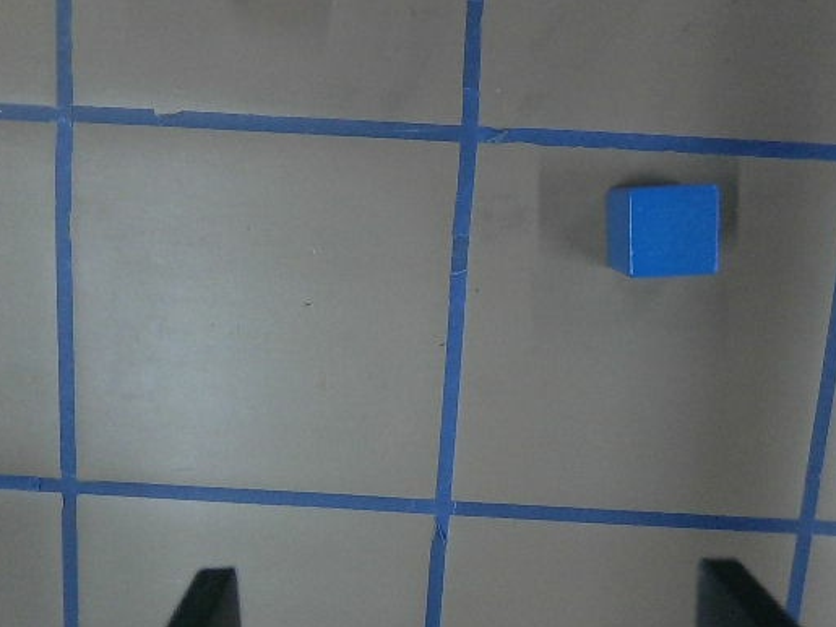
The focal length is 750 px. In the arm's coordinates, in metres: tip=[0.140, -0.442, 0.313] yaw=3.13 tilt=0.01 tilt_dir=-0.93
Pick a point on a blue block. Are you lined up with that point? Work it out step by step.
Blue block: pixel (661, 228)
Where the gripper would land: (435, 356)
Offset right in the image ≈ 0.123 m
Offset up in the image ≈ 0.075 m
Image right, in the arm's axes = (cos(yaw), sin(yaw)) = (cos(3.13), sin(3.13)) = (-1.000, 0.012)
Image up, in the arm's axes = (-sin(yaw), cos(yaw)) = (-0.012, -1.000)
Move = offset right * image right + offset up * image up = 0.123 * (-1.000, 0.012) + 0.075 * (-0.012, -1.000) = (-0.124, -0.074) m
New position = tip + move = (0.140, -0.442) + (-0.124, -0.074) = (0.016, -0.516) m
Length of the move = sqrt((-0.124)^2 + (-0.074)^2) = 0.144 m
Lined up (within 0.02 m)? 0.144 >= 0.02, so no
